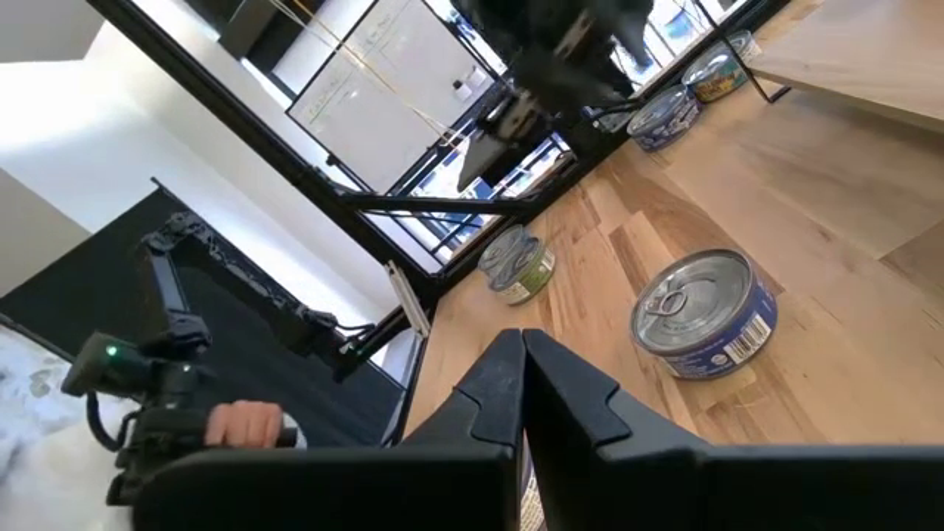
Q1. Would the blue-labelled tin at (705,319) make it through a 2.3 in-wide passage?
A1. No

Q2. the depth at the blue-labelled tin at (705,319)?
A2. 0.286 m

